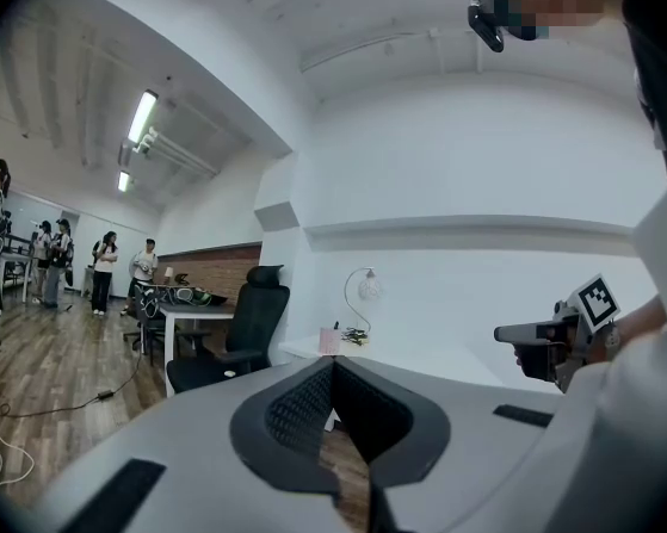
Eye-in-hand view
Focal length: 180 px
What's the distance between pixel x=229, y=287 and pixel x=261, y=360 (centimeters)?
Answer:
131.2
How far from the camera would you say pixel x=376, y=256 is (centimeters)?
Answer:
123.1
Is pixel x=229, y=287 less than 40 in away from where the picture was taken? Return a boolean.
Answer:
false
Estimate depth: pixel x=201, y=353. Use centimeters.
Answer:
102.4
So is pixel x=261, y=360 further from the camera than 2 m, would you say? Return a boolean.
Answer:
false
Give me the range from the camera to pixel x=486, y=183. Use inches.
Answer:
32.9
